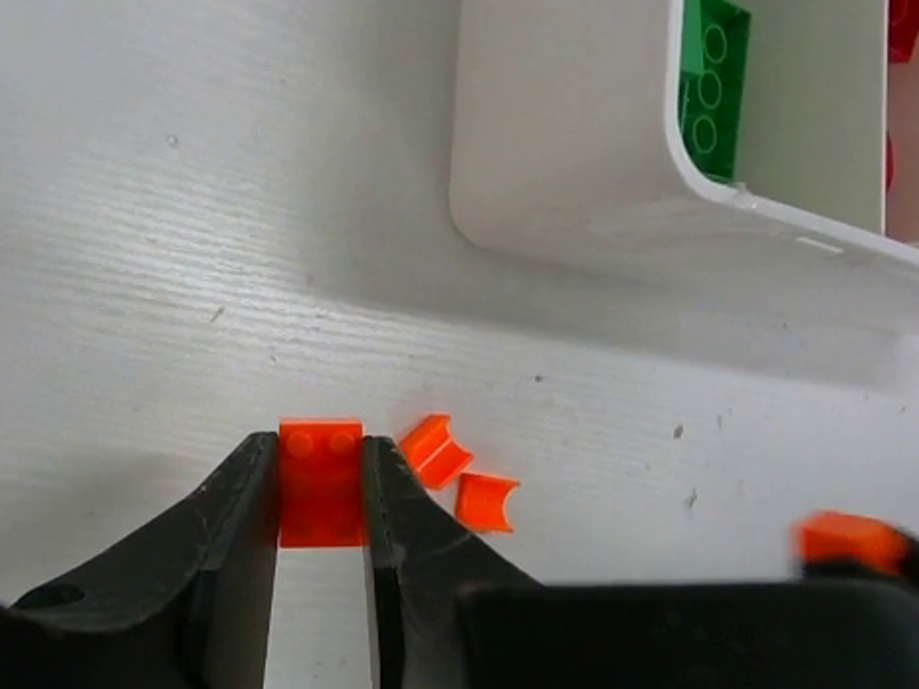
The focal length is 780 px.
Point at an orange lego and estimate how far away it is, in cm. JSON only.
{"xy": [321, 450], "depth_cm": 14.8}
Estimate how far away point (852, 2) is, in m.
0.241
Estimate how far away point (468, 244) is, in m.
0.239
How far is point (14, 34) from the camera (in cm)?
17.7
